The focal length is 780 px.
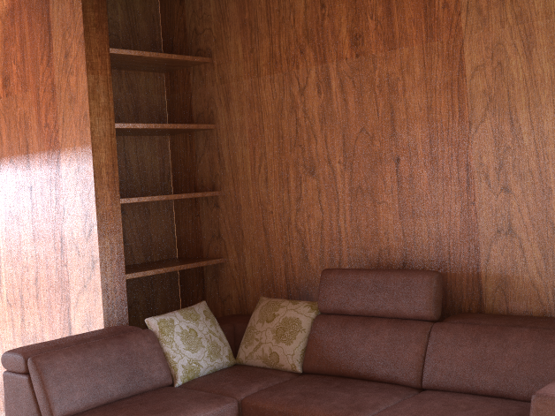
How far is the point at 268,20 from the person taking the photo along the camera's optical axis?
4.11m

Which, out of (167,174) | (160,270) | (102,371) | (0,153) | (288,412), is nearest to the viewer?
(288,412)

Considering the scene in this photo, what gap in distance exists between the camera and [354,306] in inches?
140

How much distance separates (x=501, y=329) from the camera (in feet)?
10.0

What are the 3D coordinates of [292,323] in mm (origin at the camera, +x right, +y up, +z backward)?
(73, -540, -3702)

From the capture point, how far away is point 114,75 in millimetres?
4432

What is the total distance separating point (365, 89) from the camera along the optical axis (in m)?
3.72

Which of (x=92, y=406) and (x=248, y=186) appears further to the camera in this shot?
(x=248, y=186)

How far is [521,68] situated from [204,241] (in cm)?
213

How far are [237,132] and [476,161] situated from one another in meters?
1.46

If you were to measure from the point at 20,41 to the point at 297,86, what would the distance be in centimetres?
151

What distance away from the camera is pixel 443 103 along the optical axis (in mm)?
3451

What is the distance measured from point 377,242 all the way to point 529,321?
0.87 metres

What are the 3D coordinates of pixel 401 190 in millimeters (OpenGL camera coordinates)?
(577, 83, -3631)

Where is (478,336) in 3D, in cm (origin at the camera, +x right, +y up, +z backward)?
(79, -50, -309)

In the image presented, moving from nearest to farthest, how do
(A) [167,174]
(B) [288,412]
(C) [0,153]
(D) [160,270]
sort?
1. (B) [288,412]
2. (D) [160,270]
3. (C) [0,153]
4. (A) [167,174]

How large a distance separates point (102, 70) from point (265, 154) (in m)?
0.95

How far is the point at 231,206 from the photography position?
14.4 feet

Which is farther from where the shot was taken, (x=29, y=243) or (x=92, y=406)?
(x=29, y=243)

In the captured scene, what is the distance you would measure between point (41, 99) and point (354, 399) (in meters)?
2.24

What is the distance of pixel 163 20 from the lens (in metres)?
4.67

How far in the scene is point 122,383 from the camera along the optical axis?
11.1ft
